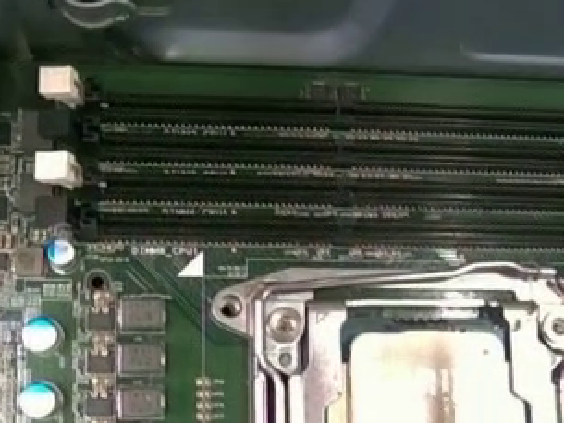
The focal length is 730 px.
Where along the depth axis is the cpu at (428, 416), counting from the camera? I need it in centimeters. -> About 17.4cm.
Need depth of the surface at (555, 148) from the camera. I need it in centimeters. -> About 20.2cm.
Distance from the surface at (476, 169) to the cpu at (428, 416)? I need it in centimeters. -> About 6.7cm.
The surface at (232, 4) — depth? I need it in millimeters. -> About 177mm.
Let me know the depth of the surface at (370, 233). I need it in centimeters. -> About 19.0cm.
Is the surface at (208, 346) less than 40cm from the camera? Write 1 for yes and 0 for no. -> 1
